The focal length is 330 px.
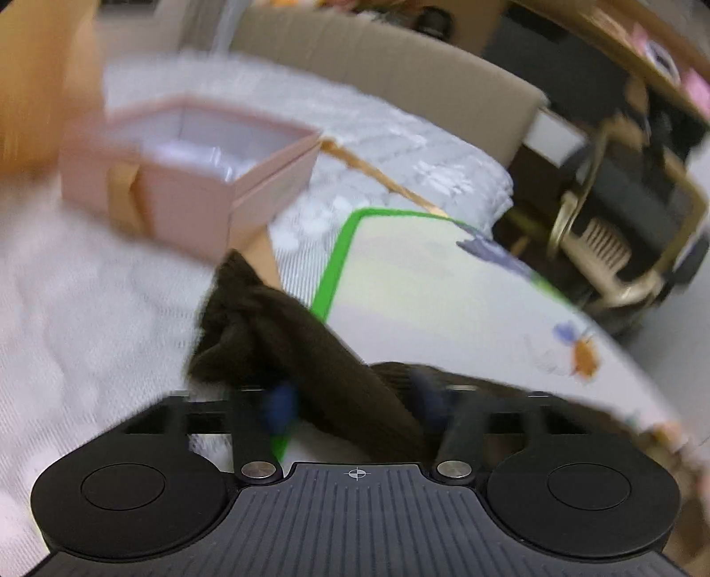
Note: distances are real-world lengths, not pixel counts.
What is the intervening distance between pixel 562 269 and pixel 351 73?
1030mm

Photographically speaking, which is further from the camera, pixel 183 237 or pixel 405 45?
pixel 405 45

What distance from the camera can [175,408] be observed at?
0.08 m

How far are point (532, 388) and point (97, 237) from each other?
346mm

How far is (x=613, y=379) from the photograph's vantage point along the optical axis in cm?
25.9

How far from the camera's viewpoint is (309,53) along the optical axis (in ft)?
3.53

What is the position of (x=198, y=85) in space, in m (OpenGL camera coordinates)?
(-0.367, 0.489, -0.603)

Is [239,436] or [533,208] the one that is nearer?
[239,436]

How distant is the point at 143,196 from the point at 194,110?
0.21 metres

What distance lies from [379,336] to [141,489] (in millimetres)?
173

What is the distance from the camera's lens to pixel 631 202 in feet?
2.78

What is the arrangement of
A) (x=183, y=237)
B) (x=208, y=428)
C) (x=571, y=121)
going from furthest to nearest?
(x=571, y=121) → (x=183, y=237) → (x=208, y=428)

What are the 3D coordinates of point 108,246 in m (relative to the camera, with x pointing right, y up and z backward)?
(-0.178, 0.035, -0.192)

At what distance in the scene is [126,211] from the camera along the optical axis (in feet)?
0.62

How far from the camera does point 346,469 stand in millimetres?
62

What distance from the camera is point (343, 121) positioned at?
640 mm

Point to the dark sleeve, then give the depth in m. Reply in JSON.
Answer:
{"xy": [284, 328], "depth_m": 0.110}

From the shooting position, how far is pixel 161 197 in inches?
7.39
